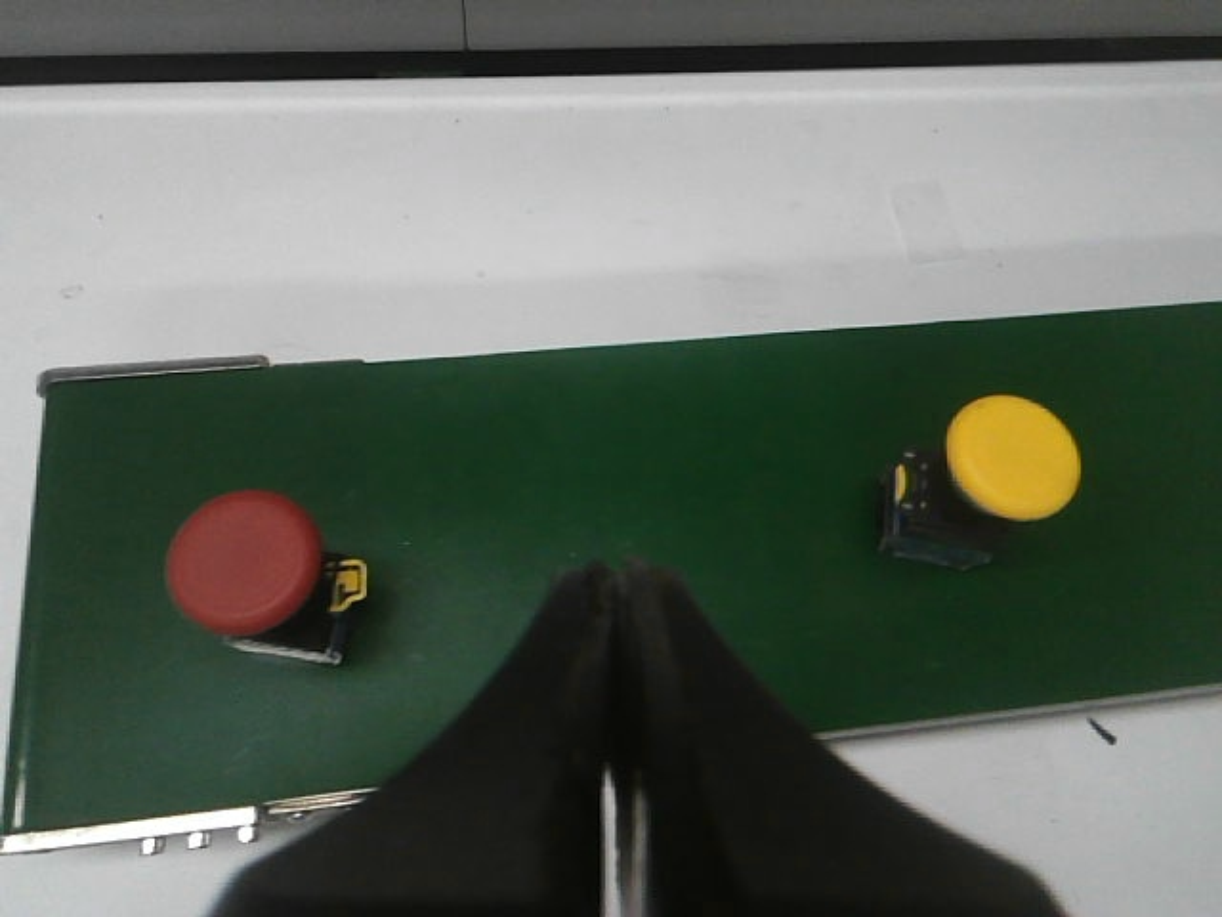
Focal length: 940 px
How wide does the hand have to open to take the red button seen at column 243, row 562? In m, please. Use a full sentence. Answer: The estimated width of the red button seen at column 243, row 562 is 0.04 meters.
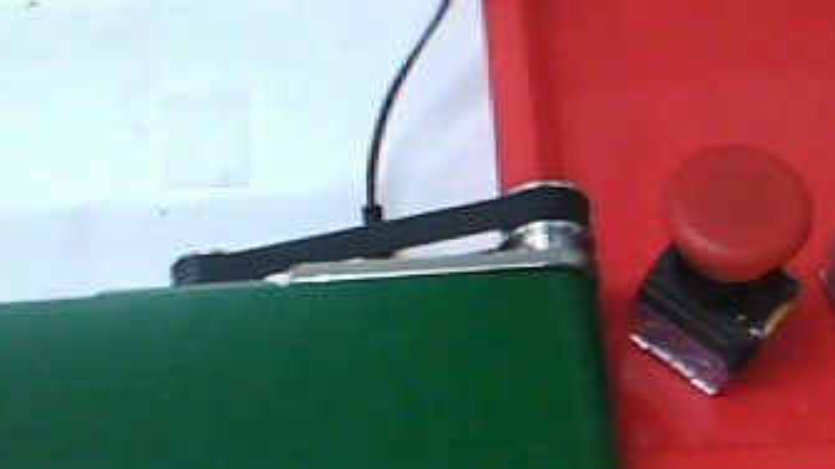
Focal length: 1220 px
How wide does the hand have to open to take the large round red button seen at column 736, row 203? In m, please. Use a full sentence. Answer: The estimated width of the large round red button seen at column 736, row 203 is 0.04 meters.
